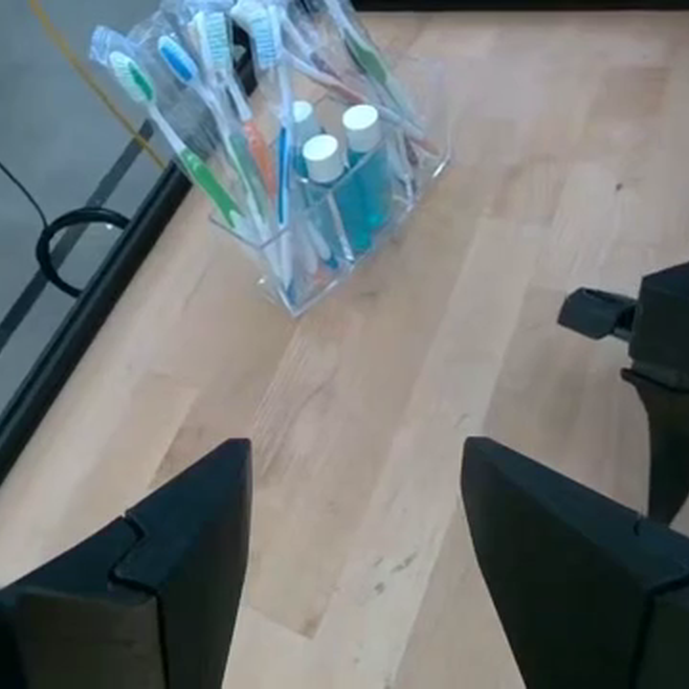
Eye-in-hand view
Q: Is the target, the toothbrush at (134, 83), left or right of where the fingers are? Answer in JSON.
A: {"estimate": "left"}
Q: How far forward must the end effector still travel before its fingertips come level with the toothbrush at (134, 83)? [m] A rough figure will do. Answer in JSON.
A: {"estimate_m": 0.28}
